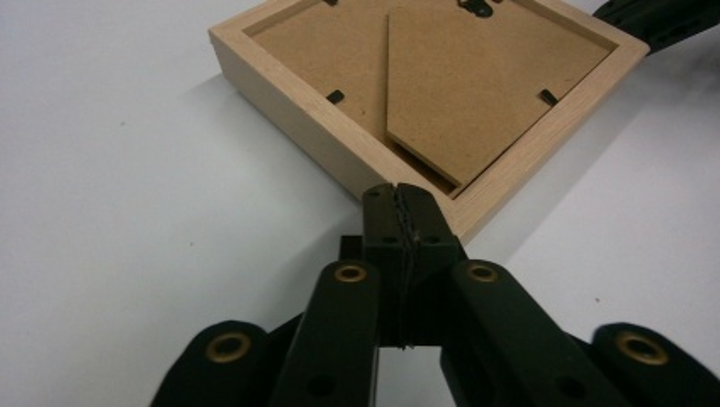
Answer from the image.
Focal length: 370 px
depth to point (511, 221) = 0.13 meters
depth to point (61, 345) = 0.11 meters
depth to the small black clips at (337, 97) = 0.13 meters
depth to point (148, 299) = 0.12 meters
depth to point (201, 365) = 0.05 meters
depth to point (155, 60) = 0.17 meters
